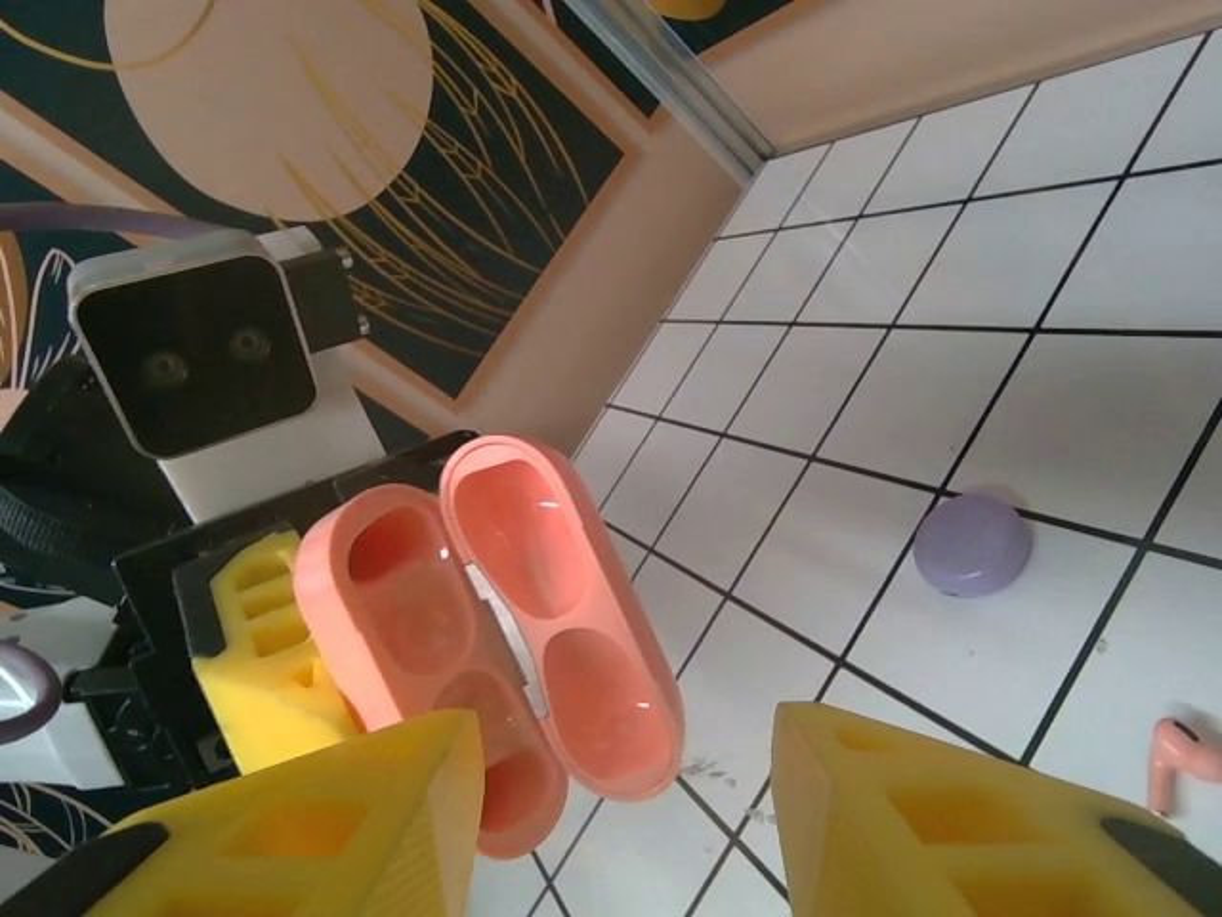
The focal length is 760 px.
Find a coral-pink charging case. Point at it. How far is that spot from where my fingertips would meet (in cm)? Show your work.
Where the fingertips would meet: pixel (627, 744), depth ≈ 9.3 cm
Coral-pink charging case: pixel (485, 597), depth ≈ 12.0 cm
Forward = object depth − fingertip depth = 12.0 − 9.3 = 2.7 cm
Right of the fingertips ≈ -2.2 cm
Down from the fingertips ≈ -1.4 cm
Distance = √(forward² + right² + down²) = √(2.7² + (-2.2)² + (-1.4)²) = 3.8 cm
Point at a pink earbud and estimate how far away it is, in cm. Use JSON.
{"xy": [1177, 749], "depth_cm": 24.2}
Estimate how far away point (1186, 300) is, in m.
0.34
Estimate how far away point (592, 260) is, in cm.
78.0
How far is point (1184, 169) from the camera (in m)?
0.37
